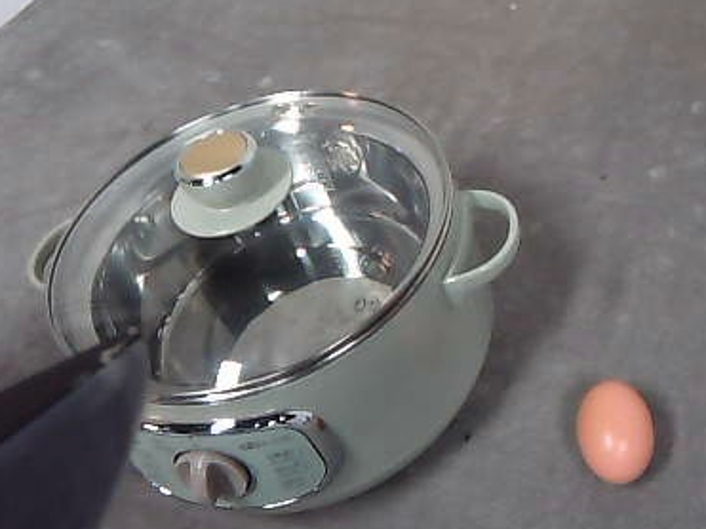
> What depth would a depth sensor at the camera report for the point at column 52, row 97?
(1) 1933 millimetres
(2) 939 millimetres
2
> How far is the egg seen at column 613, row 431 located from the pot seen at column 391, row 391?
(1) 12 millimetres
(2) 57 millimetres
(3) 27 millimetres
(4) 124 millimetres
4
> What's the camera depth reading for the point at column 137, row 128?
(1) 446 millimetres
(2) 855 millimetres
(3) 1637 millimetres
2
